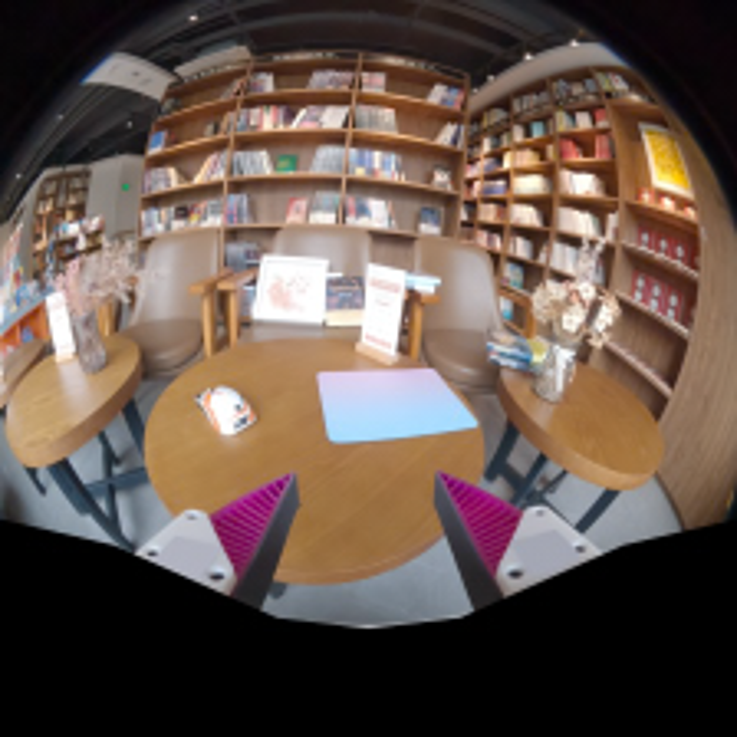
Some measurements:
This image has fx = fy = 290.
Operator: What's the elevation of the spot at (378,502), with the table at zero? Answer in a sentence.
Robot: Its height is 0 mm.
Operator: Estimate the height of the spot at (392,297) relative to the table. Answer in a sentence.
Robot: It's 144 mm up.
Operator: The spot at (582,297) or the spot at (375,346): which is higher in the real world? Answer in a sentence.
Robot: It's the spot at (582,297).
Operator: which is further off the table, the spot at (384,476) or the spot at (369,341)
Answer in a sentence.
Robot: The spot at (369,341) is higher.
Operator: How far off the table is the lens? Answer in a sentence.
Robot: It's 296 mm up.
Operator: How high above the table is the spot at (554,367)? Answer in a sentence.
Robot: It's 79 mm up.
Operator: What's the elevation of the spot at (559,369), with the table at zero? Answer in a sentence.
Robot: It's 79 mm up.
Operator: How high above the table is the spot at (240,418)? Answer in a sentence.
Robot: It's 22 mm up.
